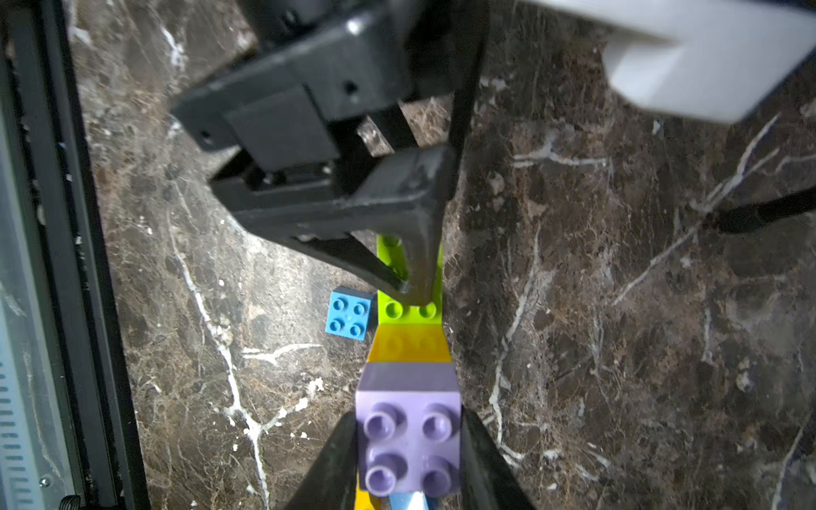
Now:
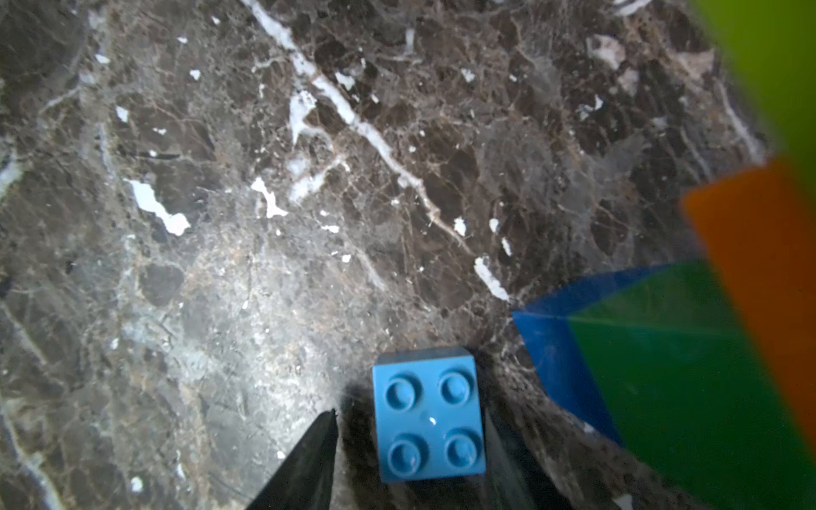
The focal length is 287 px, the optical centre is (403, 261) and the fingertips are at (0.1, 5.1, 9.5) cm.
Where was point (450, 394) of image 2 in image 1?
[356, 311]
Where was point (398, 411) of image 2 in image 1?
[337, 311]
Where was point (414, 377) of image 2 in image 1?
[345, 300]
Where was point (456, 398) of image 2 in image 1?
[358, 313]
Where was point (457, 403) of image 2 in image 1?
[358, 314]
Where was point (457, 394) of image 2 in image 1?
[359, 311]
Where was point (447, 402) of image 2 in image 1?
[355, 313]
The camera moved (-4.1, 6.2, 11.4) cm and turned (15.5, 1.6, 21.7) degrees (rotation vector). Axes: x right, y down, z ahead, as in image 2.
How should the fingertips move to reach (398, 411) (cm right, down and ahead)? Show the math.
Same point in image 1: (337, 311)
Lens distortion: small, but non-square pixels can throw off triangulation
Depth by eye: about 8.3 cm
Right of the camera: about -0.1 cm
Down from the camera: about 4.0 cm
From the fingertips = (right, down, depth) - fingertips = (-0.1, 4.0, 8.3) - (0.1, 5.1, 9.5) = (-0.2, -1.1, -1.2) cm
Is that point where the fingertips would close? maybe
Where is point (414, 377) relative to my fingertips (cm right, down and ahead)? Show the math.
Same point in image 1: (345, 300)
Lens distortion: small, but non-square pixels can throw off triangulation
Depth by eye: about 8.6 cm
Right of the camera: about 0.3 cm
Down from the camera: about 3.2 cm
From the fingertips = (right, down, depth) - fingertips = (0.3, 3.2, 8.6) - (0.1, 5.1, 9.5) = (0.2, -1.9, -0.9) cm
Is that point where the fingertips would close? no
